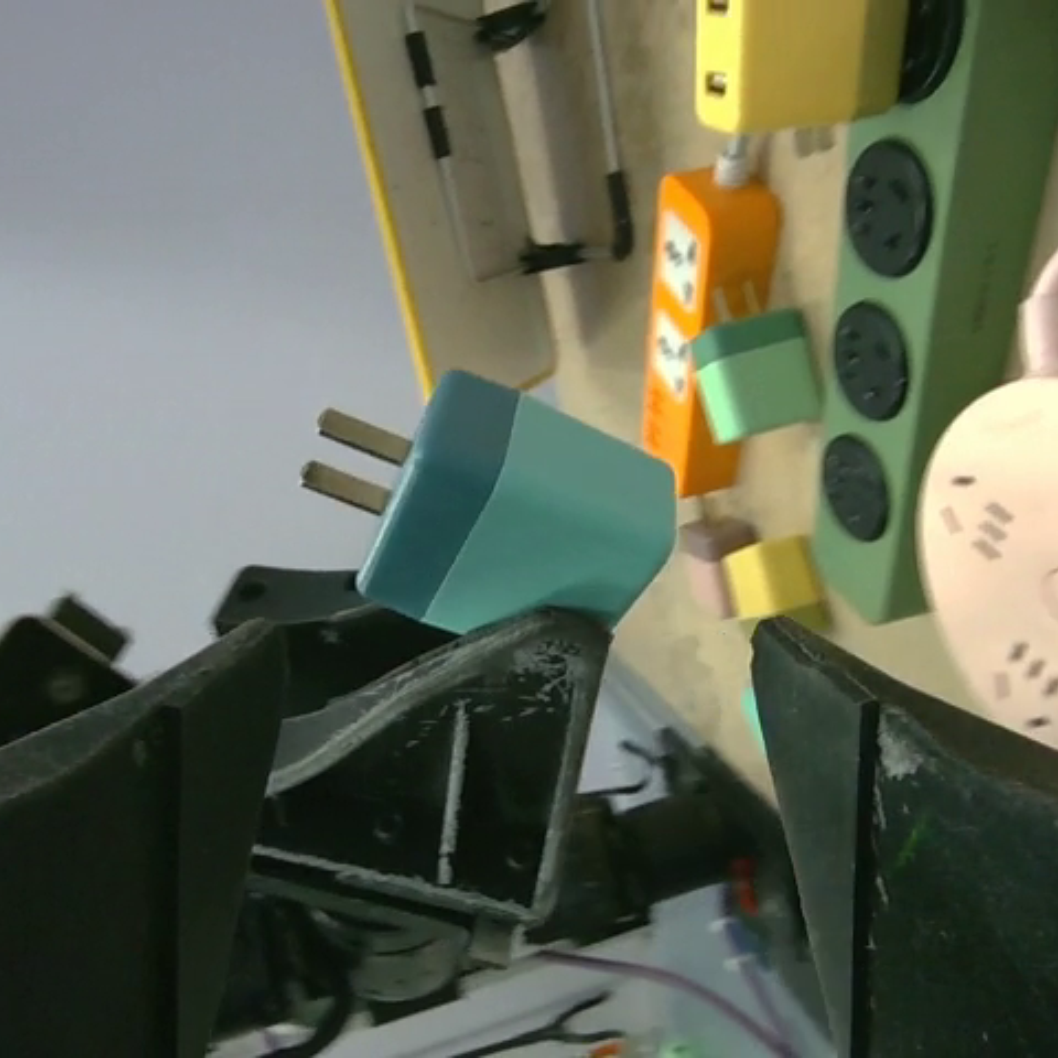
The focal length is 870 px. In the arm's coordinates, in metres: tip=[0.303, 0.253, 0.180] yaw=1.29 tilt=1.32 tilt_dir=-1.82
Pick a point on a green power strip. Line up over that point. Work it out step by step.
Green power strip: at (944, 192)
Going straight down, the gripper lands at: (564, 622)
Gap right in the picture ≈ -0.090 m (measured in the arm's xy plane; from this camera angle, the point appears right of the landing spot)
Gap up in the picture ≈ 0.009 m
Picture right, in the arm's axes = (cos(yaw), sin(yaw)) = (cos(1.29), sin(1.29)) = (0.277, 0.961)
Picture up, in the arm's axes = (-sin(yaw), cos(yaw)) = (-0.961, 0.277)
Move = gap right · picture right + gap up · picture up = -0.090 · (0.277, 0.961) + 0.009 · (-0.961, 0.277) = (-0.034, -0.084) m
Goal = tip + move = (0.303, 0.253) + (-0.034, -0.084) = (0.269, 0.169) m
Distance to move = √((-0.034)² + (-0.084)²) = 0.091 m
Lined up before the move (within 0.02 m)? 0.091 ≥ 0.02, so no
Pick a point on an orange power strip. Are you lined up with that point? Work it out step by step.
Orange power strip: at (719, 232)
Going straight down, the gripper lands at: (564, 622)
Gap right in the picture ≈ -0.196 m (measured in the arm's xy plane; from this camera angle, the point appears right of the landing spot)
Gap up in the picture ≈ -0.069 m (measured in the arm's xy plane; from this camera angle, the point appears above the landing spot)
Picture right, in the arm's axes = (cos(yaw), sin(yaw)) = (cos(1.29), sin(1.29)) = (0.277, 0.961)
Picture up, in the arm's axes = (-sin(yaw), cos(yaw)) = (-0.961, 0.277)
Move = gap right · picture right + gap up · picture up = -0.196 · (0.277, 0.961) + (-0.069) · (-0.961, 0.277) = (0.012, -0.207) m
Goal = tip + move = (0.303, 0.253) + (0.012, -0.207) = (0.315, 0.046) m
Distance to move = √(0.012² + (-0.207)²) = 0.207 m
Lined up (within 0.02 m)? 0.207 ≥ 0.02, so no
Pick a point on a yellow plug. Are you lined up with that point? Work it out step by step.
Yellow plug: at (783, 65)
Going straight down, the gripper lands at: (564, 622)
Gap right in the picture ≈ -0.114 m (measured in the arm's xy plane; from this camera angle, the point appears right of the landing spot)
Gap up in the picture ≈ 0.035 m
Picture right, in the arm's axes = (cos(yaw), sin(yaw)) = (cos(1.29), sin(1.29)) = (0.277, 0.961)
Picture up, in the arm's axes = (-sin(yaw), cos(yaw)) = (-0.961, 0.277)
Move = gap right · picture right + gap up · picture up = -0.114 · (0.277, 0.961) + 0.035 · (-0.961, 0.277) = (-0.065, -0.100) m
Goal = tip + move = (0.303, 0.253) + (-0.065, -0.100) = (0.238, 0.153) m
Distance to move = √((-0.065)² + (-0.100)²) = 0.119 m
Lined up (within 0.02 m)? 0.119 ≥ 0.02, so no
